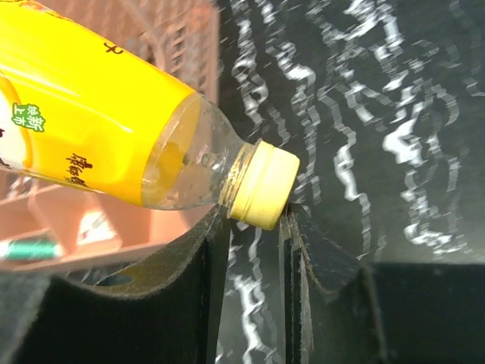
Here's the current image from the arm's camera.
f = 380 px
Need to know how long the yellow cap is before moving on. In centimeters, please. No need to be exact.
about 3 cm

distance from camera to the yellow cap? In centimeters, please. No need to be exact.
about 13 cm

Measure how far the yellow cap near (270, 174) and the yellow plastic juice bottle near (35, 100) are from each other. In centimeters, please. No need to be exact.
about 8 cm

The yellow plastic juice bottle is how far from the camera? In centimeters, please. No need to be exact.
about 11 cm

